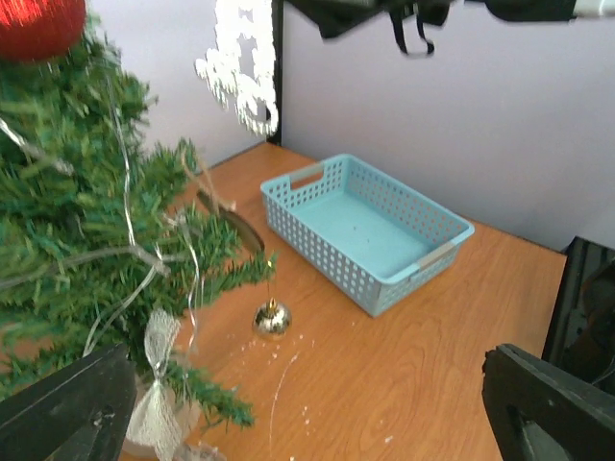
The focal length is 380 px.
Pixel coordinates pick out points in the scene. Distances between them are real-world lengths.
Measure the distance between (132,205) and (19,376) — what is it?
12.5 centimetres

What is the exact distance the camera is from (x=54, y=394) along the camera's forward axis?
0.07 metres

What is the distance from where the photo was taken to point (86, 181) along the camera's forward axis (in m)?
0.21

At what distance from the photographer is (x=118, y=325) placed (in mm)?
292

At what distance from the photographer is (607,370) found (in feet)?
1.38

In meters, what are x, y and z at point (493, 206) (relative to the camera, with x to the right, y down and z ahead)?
(0.387, -0.051, 0.766)

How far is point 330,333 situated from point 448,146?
1.573 ft

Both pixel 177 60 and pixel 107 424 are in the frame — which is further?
pixel 177 60

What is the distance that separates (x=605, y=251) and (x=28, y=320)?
0.84m

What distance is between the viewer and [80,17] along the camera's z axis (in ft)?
0.49

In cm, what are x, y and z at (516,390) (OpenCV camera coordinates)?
(4.5, 3.4, 7.9)

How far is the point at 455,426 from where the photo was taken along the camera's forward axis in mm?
414

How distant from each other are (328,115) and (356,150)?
4.20 inches

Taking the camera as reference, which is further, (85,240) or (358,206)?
(358,206)

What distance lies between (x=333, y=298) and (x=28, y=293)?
40.6cm

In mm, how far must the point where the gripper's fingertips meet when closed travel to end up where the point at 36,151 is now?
164

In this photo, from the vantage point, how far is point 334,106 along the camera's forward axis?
87.7 cm

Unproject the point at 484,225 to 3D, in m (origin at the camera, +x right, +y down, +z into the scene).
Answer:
(0.346, -0.012, 0.718)

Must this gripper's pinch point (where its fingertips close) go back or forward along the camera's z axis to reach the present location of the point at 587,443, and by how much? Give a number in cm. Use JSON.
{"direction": "back", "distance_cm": 3.5}

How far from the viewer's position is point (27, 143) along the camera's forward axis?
17.0 cm

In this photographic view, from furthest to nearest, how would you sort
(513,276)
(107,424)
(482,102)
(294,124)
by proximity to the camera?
(294,124) > (482,102) > (513,276) > (107,424)

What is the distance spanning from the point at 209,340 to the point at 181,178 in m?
0.30

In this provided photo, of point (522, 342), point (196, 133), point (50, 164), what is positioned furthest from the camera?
point (196, 133)

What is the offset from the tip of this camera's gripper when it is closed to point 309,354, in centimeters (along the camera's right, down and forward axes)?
(0.6, 12.3, 38.4)

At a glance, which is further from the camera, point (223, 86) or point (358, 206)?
point (358, 206)

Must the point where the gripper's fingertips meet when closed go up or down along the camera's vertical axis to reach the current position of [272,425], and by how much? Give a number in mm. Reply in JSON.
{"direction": "down", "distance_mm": 177}

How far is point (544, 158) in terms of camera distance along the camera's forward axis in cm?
66.9
